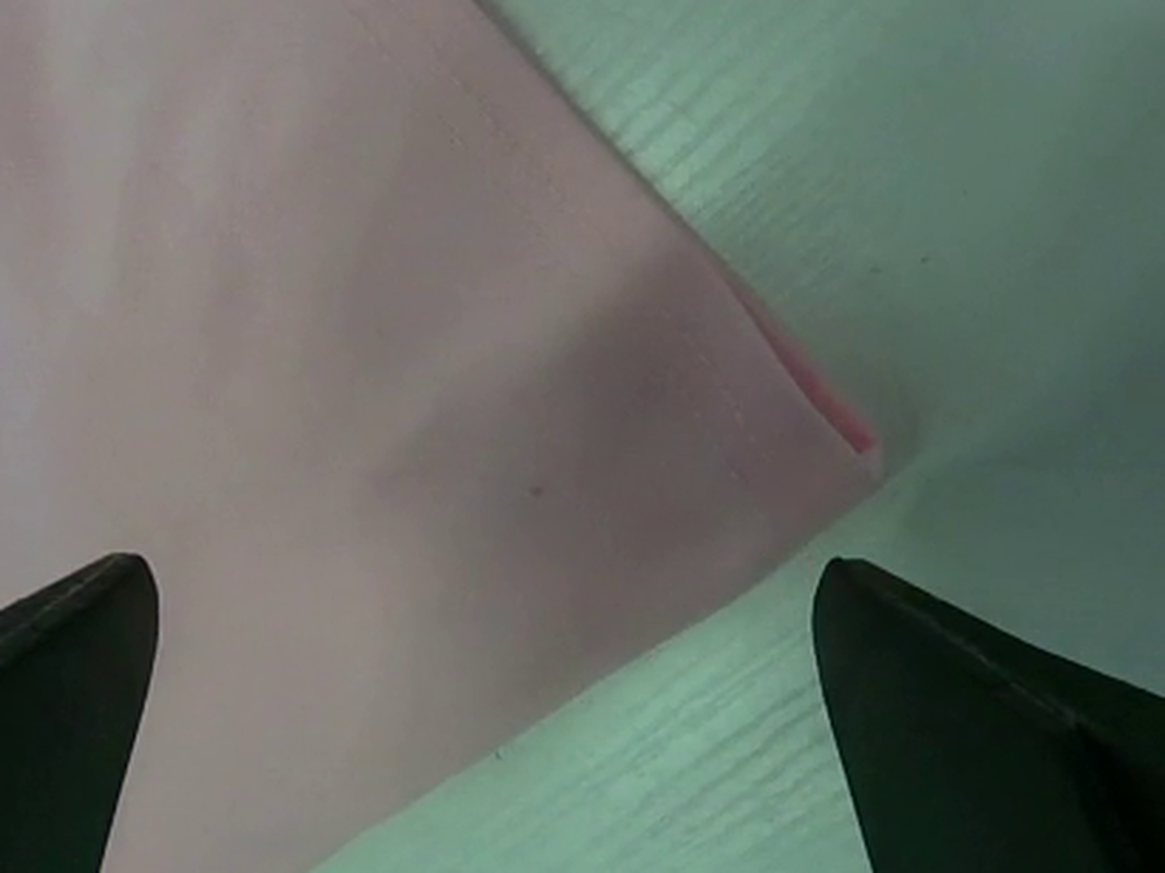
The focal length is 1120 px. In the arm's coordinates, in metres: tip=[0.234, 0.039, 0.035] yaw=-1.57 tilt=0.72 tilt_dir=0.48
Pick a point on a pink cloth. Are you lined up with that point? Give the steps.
Pink cloth: pixel (77, 194)
Going straight down, the gripper lands at: (543, 495)
Offset right in the image ~ -0.089 m
Offset up in the image ~ 0.046 m
Image right, in the arm's axes = (cos(yaw), sin(yaw)) = (cos(-1.57), sin(-1.57)) = (0.001, -1.000)
Image up, in the arm's axes = (-sin(yaw), cos(yaw)) = (1.000, 0.001)
Move = offset right * image right + offset up * image up = -0.089 * (0.001, -1.000) + 0.046 * (1.000, 0.001) = (0.046, 0.089) m
New position = tip + move = (0.234, 0.039) + (0.046, 0.089) = (0.280, 0.128) m
Distance to move = sqrt(0.046**2 + 0.089**2) = 0.100 m
Lined up (within 0.02 m)? 0.100 >= 0.02, so no
